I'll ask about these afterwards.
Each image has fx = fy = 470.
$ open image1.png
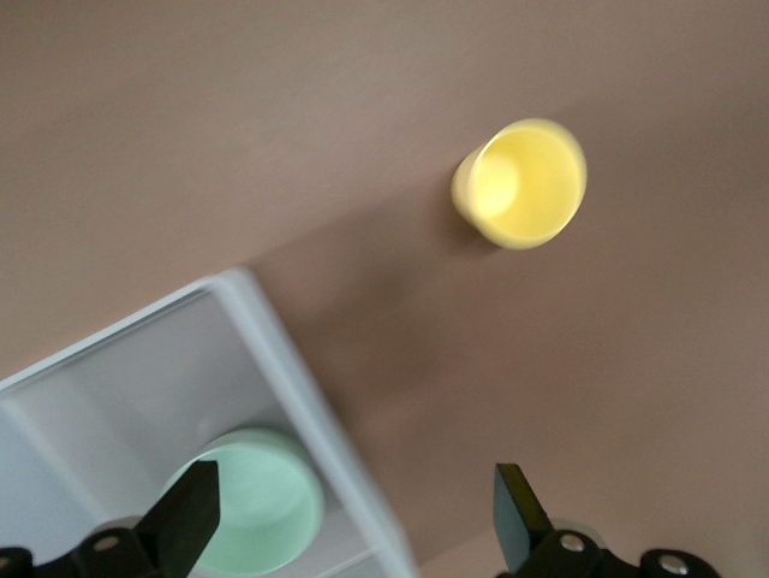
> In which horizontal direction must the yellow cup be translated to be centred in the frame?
left
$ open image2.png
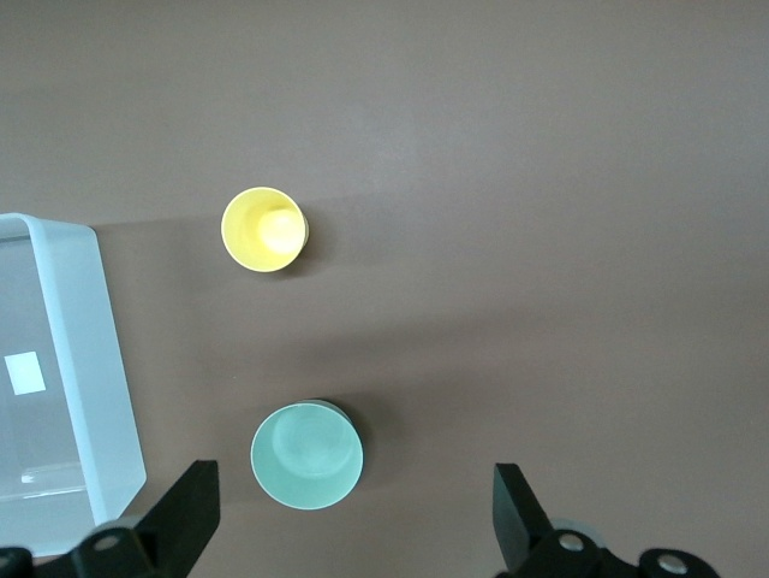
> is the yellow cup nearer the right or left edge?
left
